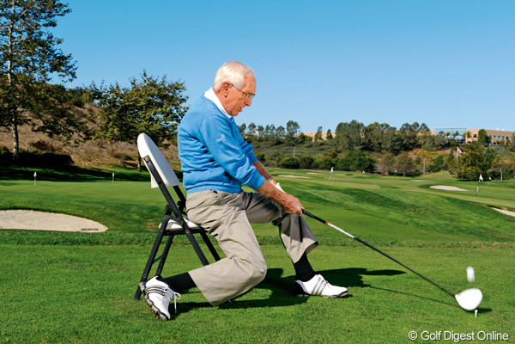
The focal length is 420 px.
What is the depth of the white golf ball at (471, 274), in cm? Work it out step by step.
Endpoints: (470, 266), (471, 282)
Physical size ≈ 14.1 cm
Size in pixels = √((471 − 470)² + (282 − 266)²) = 16 px
Distance from the camera = focal length × physical size ÷ size in pixels = 420 × 14.1 ÷ 16 = 370.1 cm
